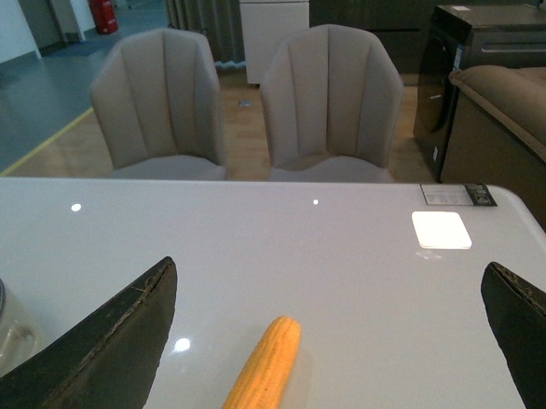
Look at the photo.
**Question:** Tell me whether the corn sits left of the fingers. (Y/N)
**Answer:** Y.

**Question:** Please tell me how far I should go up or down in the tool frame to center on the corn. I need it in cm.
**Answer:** The corn is 28.2 cm down.

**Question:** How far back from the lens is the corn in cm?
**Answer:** Around 38.7 cm.

